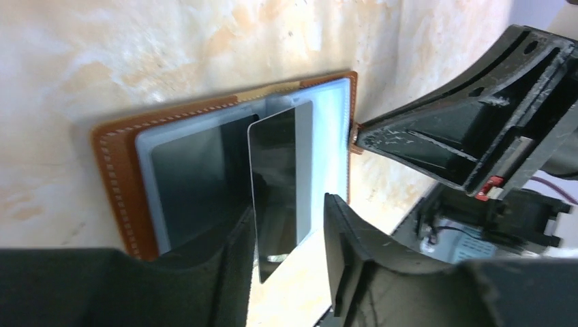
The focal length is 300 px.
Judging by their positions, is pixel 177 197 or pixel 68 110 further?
pixel 177 197

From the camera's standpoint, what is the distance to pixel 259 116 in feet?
0.45

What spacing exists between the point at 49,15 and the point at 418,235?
1.539 feet

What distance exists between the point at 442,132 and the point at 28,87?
0.21 metres

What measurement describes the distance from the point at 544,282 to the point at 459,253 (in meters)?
0.87

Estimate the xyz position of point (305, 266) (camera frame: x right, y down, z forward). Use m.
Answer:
(0.009, 0.081, 0.230)

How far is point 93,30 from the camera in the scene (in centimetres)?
8.8

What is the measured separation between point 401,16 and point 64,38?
8.83 inches

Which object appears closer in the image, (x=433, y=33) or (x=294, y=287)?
(x=294, y=287)

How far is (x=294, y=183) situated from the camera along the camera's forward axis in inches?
6.40

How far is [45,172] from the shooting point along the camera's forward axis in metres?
0.09

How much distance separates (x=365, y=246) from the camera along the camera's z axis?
77 millimetres

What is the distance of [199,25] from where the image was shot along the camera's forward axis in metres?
0.11

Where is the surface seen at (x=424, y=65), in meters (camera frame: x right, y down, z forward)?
(0.130, -0.098, 0.292)

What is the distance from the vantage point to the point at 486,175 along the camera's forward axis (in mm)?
188

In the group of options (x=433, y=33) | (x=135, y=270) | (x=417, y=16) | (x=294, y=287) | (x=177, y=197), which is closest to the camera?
(x=135, y=270)

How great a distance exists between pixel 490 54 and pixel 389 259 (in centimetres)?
18.7

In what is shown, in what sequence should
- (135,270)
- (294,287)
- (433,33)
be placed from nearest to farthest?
(135,270)
(294,287)
(433,33)

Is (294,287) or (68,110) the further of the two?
(294,287)

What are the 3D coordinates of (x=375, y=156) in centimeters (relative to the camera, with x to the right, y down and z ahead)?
(7.4, -0.7, 26.6)

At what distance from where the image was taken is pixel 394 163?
307mm

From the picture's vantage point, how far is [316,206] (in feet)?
0.63

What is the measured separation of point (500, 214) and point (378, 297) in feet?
1.46
